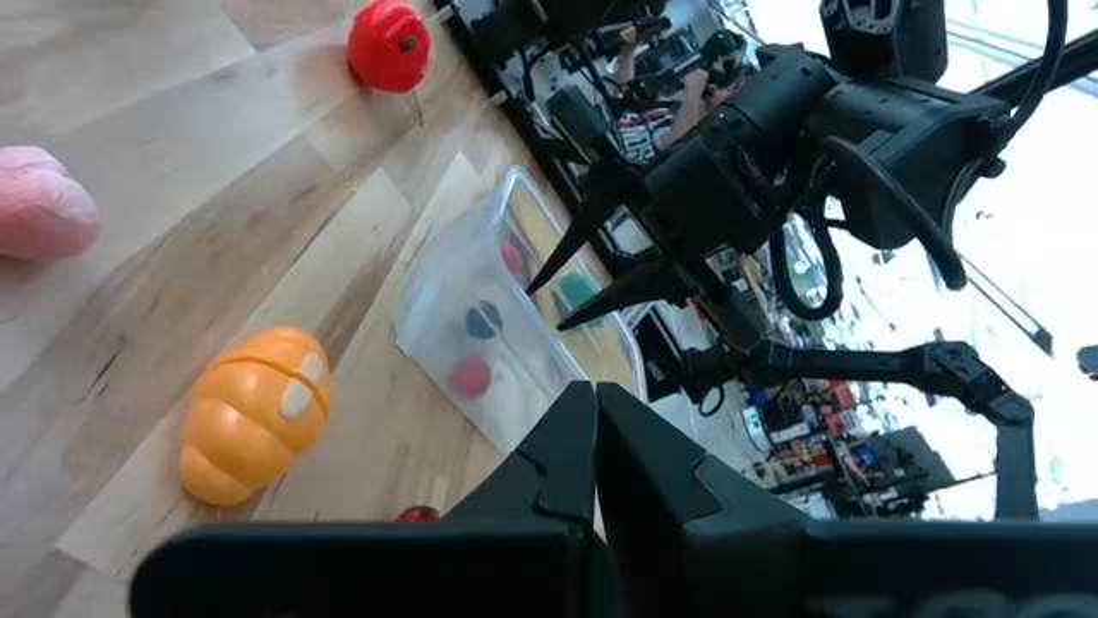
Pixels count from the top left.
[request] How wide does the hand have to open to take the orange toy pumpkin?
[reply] 4.3 centimeters
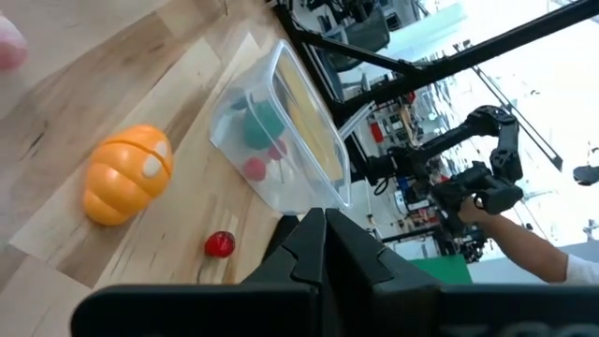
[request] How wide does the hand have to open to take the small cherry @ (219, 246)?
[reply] 2.2 centimeters
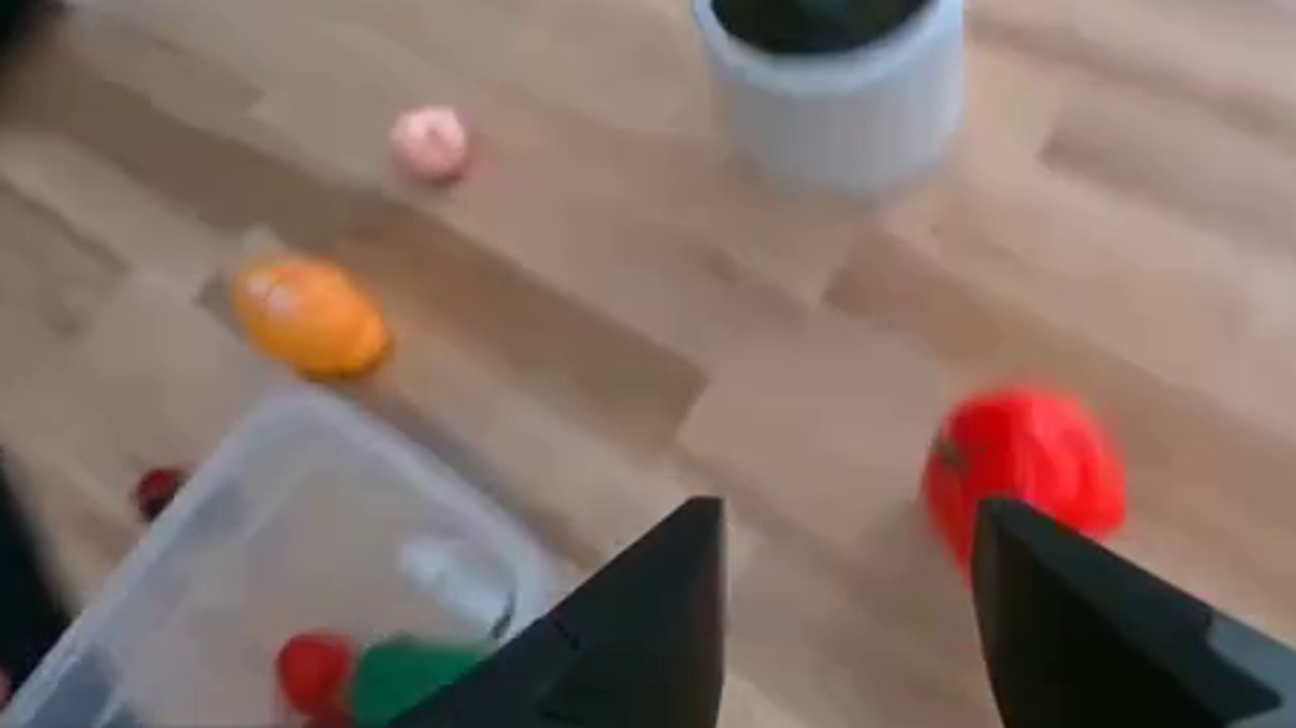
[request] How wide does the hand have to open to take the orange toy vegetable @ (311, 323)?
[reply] 4.2 centimeters
